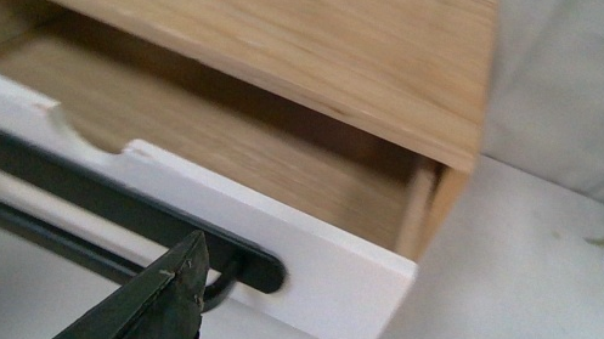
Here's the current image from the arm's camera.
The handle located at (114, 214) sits 19 cm from the gripper's fingertips.
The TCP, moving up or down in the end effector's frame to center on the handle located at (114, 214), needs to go 8 cm down.
